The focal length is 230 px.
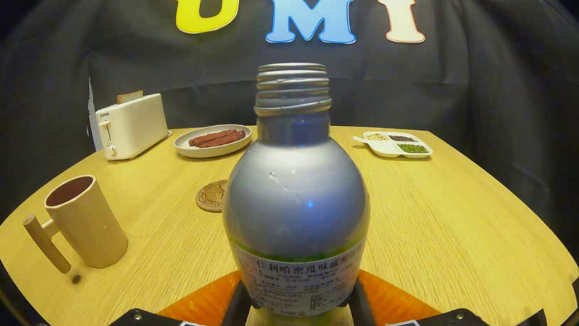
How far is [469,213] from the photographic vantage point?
0.804 feet

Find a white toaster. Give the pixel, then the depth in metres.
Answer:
(132, 126), 0.517 metres

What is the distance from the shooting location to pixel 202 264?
0.210m

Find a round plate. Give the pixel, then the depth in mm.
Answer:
[193,150], 473 mm

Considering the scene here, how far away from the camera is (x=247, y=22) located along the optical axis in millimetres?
715

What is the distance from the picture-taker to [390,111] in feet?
2.452

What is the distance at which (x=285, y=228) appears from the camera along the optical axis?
73 millimetres

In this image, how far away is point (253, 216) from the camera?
76 millimetres

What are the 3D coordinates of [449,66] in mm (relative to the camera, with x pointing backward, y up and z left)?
(-612, 412, -556)

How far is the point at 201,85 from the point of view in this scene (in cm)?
82.8

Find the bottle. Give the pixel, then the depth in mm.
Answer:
[296, 207], 73 mm

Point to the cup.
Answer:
(85, 220)

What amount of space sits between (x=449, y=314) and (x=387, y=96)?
0.805 metres

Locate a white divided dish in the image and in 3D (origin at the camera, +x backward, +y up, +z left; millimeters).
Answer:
[396,144], at (-471, 50, -234)

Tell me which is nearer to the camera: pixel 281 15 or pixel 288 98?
pixel 288 98

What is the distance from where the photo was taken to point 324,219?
74mm

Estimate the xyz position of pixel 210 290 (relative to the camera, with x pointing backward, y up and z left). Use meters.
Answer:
(-0.105, -0.080, 0.046)

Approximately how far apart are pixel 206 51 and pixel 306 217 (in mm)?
938

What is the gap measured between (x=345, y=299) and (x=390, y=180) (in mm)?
292

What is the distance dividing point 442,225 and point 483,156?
55.1cm

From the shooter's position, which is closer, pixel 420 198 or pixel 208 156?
pixel 420 198

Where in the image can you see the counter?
[466,228]

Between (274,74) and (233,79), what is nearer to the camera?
(274,74)
